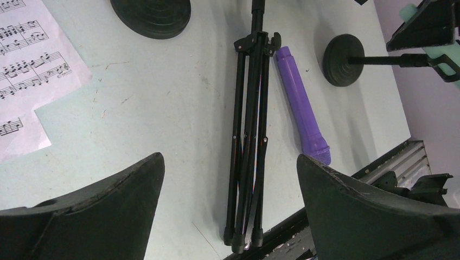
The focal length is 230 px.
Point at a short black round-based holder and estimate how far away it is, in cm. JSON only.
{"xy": [157, 18], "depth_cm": 32.1}
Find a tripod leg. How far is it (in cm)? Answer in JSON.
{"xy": [235, 169], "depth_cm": 34.7}
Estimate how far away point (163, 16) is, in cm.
32.5
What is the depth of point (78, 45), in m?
0.283
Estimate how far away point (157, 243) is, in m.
0.301
